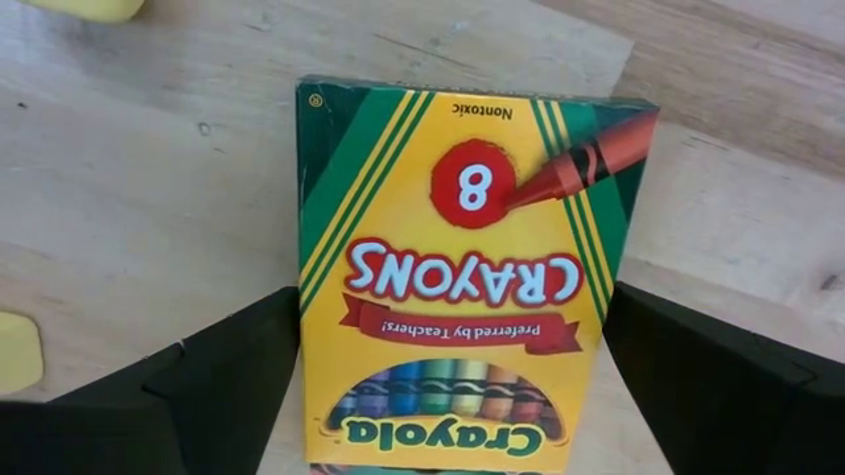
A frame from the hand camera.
[request] If an object at the centre and the yellow eraser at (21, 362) were listed from right to left, would the yellow eraser be listed before or after the centre object?
[reply] after
[request] From the camera's view, which side of the gripper is the yellow eraser not on, left or right?
[reply] right
